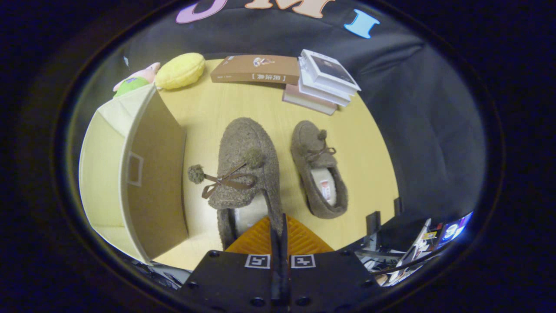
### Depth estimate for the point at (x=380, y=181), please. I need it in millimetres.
375 millimetres.

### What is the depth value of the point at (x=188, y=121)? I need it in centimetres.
28.5 centimetres.

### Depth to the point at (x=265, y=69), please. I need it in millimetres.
331 millimetres.

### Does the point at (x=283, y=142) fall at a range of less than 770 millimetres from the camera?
Yep.

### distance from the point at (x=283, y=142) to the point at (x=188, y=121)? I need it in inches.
9.8 inches.

